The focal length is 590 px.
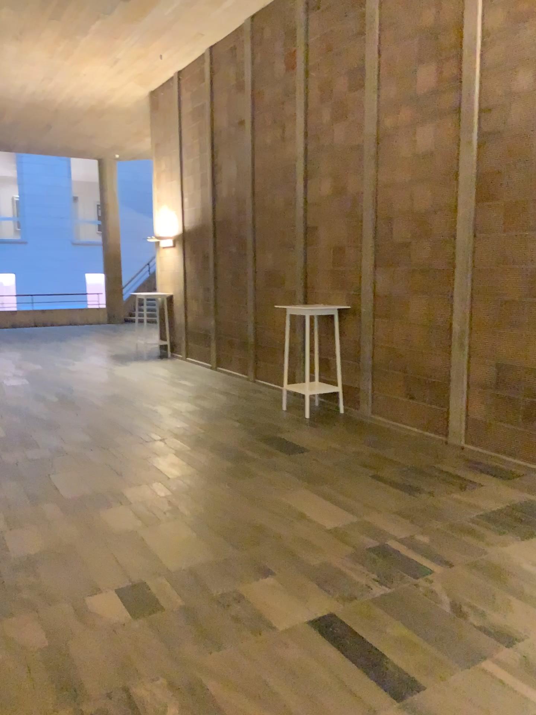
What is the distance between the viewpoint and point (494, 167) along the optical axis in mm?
4609

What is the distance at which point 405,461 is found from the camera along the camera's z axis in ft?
15.7

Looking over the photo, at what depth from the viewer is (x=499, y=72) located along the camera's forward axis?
15.0 ft

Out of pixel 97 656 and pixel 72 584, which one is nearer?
pixel 97 656

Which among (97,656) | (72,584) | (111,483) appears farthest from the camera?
(111,483)

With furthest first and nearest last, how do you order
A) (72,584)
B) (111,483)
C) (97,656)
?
(111,483)
(72,584)
(97,656)

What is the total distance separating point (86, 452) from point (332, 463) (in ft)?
6.66

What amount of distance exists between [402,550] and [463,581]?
40 centimetres

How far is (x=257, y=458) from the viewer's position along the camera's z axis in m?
4.83

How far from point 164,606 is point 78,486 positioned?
5.72ft

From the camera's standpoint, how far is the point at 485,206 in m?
4.70

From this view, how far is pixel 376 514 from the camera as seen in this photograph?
3768 millimetres

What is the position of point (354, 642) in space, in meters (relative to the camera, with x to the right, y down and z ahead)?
(0.37, 1.23, 2.48)

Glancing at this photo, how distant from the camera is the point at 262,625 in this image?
103 inches

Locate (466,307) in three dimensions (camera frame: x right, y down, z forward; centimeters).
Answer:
(165, -35, 491)

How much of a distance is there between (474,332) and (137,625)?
3517mm

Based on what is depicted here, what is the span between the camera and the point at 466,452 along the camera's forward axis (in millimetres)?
4934

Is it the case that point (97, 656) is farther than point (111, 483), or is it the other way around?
point (111, 483)

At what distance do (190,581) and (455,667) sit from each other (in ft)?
4.24

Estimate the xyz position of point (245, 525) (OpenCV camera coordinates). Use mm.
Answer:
(-129, 1065, 3598)

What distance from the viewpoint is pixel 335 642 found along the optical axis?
248 cm

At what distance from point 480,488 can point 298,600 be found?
77.1 inches
